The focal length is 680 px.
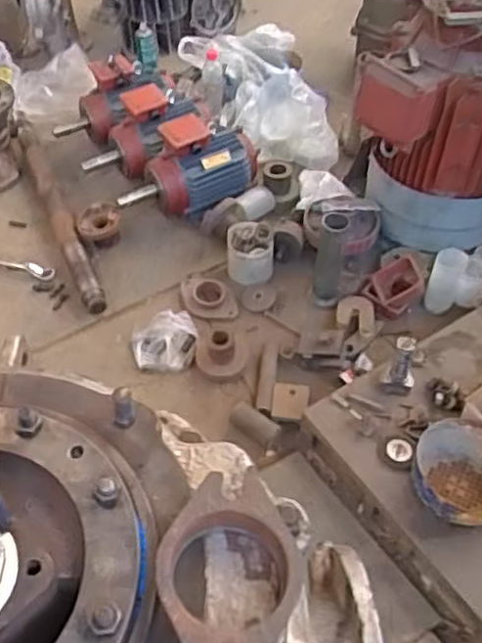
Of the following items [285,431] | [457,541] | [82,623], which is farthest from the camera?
[285,431]

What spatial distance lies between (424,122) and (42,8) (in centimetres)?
136.6

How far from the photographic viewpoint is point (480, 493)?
1222 mm

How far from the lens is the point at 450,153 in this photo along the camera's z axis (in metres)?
1.504

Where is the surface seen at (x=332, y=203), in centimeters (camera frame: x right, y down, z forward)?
(22.5, -29.3, 169.2)

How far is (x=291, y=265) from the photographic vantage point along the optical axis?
65.08 inches

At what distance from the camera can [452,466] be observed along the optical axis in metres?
1.252

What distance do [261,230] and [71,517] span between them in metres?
1.213

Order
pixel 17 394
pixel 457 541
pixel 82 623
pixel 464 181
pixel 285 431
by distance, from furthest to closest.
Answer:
pixel 464 181 > pixel 285 431 > pixel 457 541 > pixel 17 394 > pixel 82 623

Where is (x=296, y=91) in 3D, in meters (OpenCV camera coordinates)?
(0.159, -0.665, 1.974)

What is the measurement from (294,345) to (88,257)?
558 millimetres

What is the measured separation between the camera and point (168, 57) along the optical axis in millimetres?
2267

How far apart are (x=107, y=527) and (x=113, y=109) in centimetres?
155.3

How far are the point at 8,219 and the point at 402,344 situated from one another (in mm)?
1097

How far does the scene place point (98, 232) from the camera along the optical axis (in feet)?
5.529

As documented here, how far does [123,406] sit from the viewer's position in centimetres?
51.7

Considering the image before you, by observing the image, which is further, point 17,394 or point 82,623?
point 17,394

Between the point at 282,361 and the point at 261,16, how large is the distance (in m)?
1.613

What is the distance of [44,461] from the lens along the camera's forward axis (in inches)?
19.48

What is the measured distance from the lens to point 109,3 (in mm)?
2537

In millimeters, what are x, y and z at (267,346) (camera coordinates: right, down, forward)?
(57, 55, 1522)

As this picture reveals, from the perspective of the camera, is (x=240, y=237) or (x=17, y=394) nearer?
(x=17, y=394)

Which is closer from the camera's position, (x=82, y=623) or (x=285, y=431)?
(x=82, y=623)
